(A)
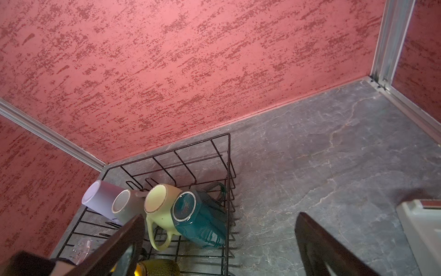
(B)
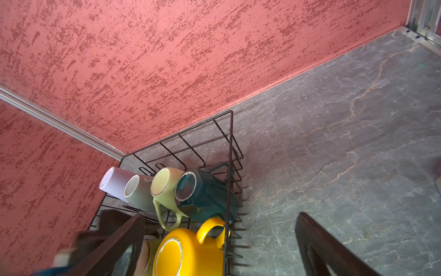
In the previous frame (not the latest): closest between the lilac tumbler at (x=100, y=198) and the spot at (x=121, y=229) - The spot at (x=121, y=229)
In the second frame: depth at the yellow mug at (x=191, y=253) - 21 centimeters
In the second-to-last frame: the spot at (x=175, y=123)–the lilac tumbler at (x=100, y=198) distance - 32 centimeters
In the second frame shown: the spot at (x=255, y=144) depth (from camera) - 40 centimeters
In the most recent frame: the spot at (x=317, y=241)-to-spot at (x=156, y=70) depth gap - 41 centimeters
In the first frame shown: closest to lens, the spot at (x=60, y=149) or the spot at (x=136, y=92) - The spot at (x=136, y=92)
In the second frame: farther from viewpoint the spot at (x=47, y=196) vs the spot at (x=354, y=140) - The spot at (x=47, y=196)
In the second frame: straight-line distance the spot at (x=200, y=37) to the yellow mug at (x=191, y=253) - 44 centimeters
